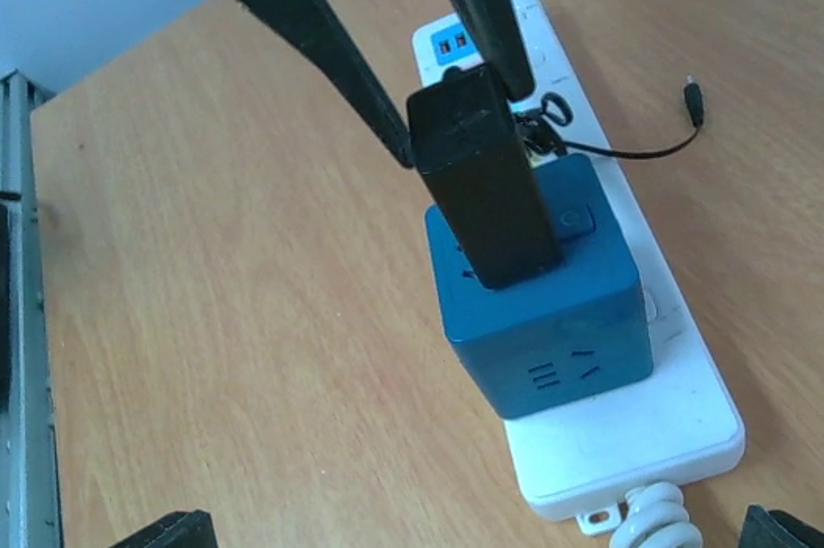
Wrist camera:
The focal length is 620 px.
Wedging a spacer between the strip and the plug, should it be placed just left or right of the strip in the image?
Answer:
left
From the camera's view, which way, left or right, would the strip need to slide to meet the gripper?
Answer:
left
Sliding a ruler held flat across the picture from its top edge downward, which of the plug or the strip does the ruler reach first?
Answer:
the plug
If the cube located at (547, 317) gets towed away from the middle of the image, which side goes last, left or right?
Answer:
left
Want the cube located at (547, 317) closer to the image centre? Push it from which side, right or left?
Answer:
right
